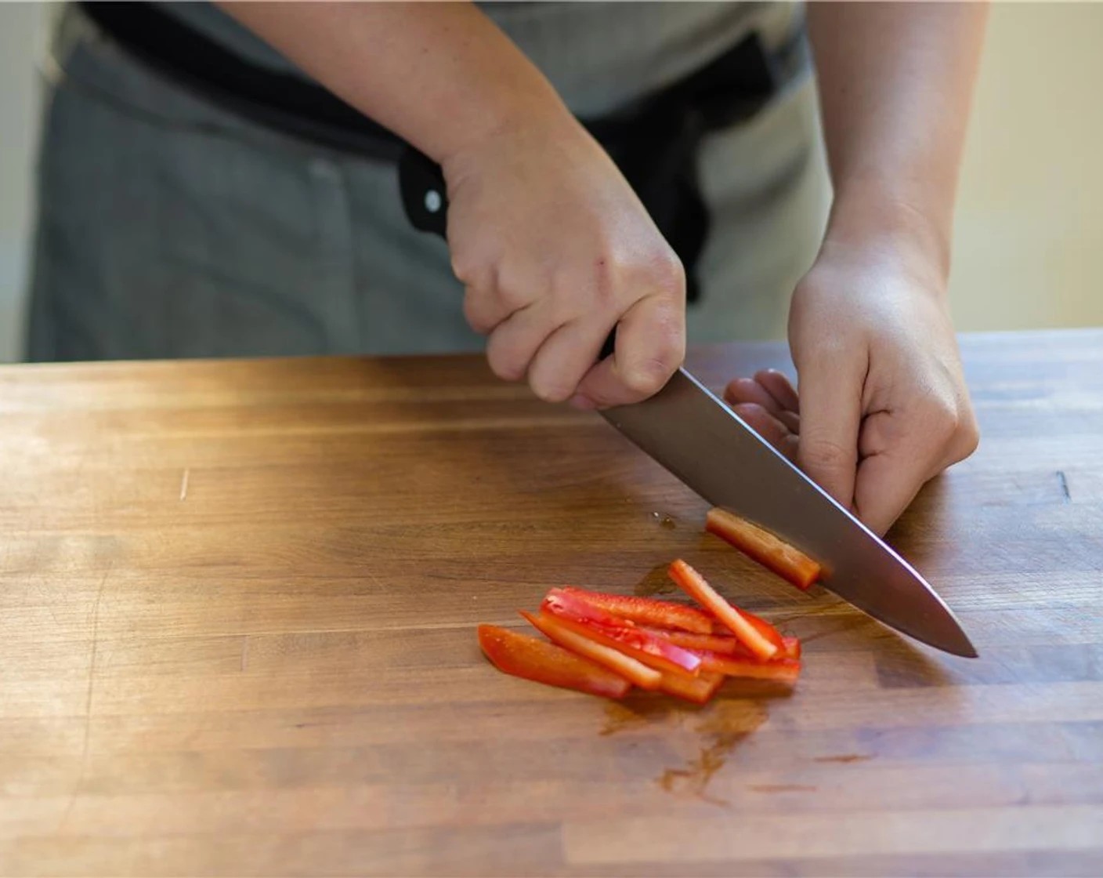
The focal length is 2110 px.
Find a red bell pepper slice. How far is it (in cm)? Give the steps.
Position in the image: (644, 610)
Endpoints: (551, 590), (711, 624)
Span in pixels = sqrt((711 - 551)^2 + (624 - 590)^2) = 164 px
Real span: about 6.5 cm
Depth = focal length * real span / span in pixels = 2110 * 6.5 / 164 = 83.6 cm
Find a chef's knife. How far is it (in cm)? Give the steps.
Position in the image: (748, 476)
Endpoints: (399, 180), (973, 657)
Span in pixels = sqrt((973 - 399)^2 + (657 - 180)^2) = 746 px
Real span: about 31.0 cm
Depth = focal length * real span / span in pixels = 2110 * 31.0 / 746 = 87.7 cm
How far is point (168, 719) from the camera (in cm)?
79.3
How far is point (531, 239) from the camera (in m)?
0.906
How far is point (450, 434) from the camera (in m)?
0.958
